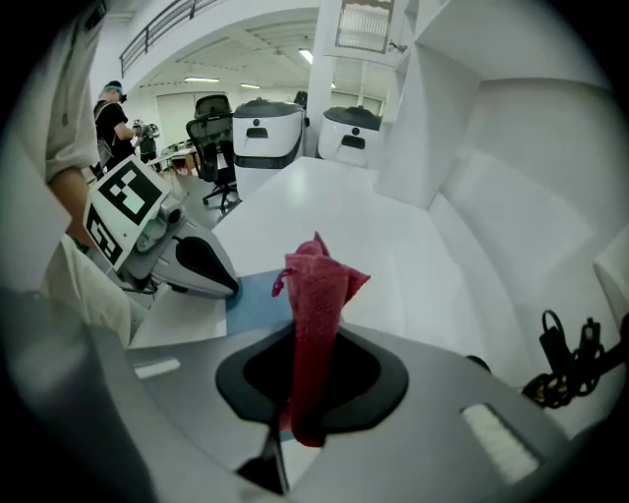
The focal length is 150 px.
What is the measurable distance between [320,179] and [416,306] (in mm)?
476

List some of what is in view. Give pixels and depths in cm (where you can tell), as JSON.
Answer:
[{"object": "notebook", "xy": [258, 290], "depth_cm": 19.8}, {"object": "black cable", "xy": [574, 364]}, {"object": "cloth", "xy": [315, 305], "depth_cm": 8.7}, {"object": "person", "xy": [114, 118]}]

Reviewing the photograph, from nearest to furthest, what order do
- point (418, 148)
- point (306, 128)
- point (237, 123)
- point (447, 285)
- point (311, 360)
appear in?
point (311, 360), point (447, 285), point (418, 148), point (237, 123), point (306, 128)

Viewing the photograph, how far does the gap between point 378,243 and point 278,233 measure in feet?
0.697

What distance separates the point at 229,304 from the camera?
17.7cm

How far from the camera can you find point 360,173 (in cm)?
62.1

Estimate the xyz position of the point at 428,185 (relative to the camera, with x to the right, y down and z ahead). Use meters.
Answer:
(0.378, -0.213, 0.418)

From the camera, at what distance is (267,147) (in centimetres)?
92.1

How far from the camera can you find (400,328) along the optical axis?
0.186 metres

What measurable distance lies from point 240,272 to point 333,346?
0.619 feet

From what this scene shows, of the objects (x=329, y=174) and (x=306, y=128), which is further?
(x=306, y=128)

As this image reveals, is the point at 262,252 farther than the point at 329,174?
No

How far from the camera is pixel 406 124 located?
0.315 m

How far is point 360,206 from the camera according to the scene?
405 mm

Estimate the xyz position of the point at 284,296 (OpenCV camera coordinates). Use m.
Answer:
(-0.045, 0.068, 0.197)

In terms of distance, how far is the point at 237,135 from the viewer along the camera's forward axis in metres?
0.866

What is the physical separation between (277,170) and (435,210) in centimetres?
102.9

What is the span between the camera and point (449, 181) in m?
0.384
